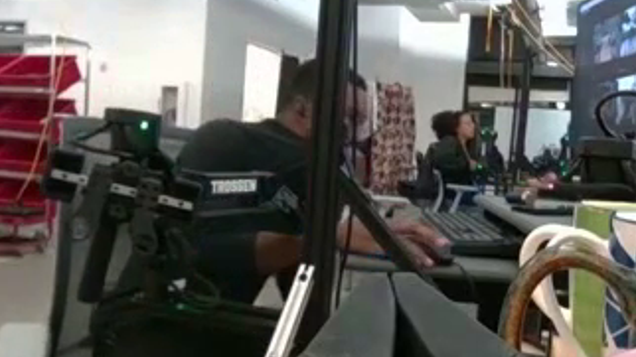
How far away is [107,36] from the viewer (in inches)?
216.84

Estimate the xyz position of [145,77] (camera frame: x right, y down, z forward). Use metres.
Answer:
(-1.469, -0.855, 5.515)

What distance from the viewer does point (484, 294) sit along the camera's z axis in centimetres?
110.3

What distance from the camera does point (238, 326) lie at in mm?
916

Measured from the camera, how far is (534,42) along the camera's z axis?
512.2 centimetres

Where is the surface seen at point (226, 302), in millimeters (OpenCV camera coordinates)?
(-135, 185, 950)

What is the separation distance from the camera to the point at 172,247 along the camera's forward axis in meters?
0.94

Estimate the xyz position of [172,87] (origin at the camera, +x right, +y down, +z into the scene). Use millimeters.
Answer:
(-1236, -773, 5524)

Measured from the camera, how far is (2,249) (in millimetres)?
4640

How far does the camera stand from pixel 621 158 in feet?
2.25

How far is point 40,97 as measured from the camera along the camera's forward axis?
5.02 metres

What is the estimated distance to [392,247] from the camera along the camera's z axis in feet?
2.64
